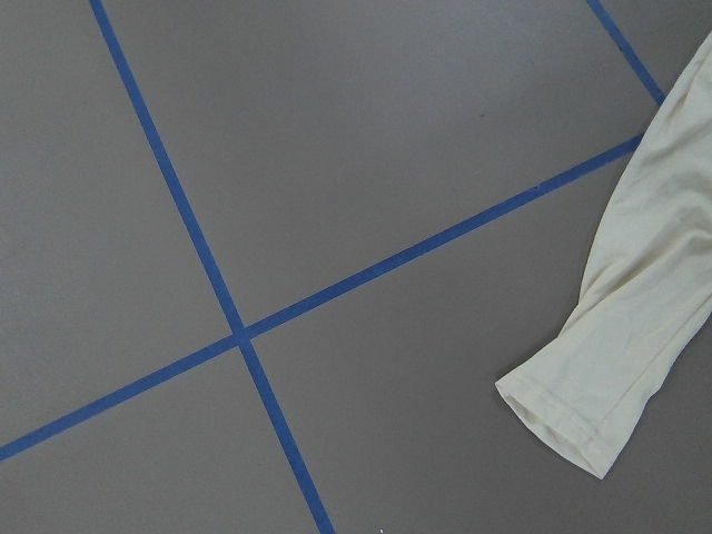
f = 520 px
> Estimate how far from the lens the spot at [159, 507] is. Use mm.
372 millimeters
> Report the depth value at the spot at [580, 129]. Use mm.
429 millimeters
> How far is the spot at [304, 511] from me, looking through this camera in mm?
371 millimeters
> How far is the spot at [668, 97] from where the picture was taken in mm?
426 millimeters
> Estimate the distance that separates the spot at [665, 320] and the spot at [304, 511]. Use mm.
303 millimeters
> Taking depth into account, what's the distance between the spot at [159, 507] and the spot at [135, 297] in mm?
157 millimeters
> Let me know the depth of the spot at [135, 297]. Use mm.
406 millimeters
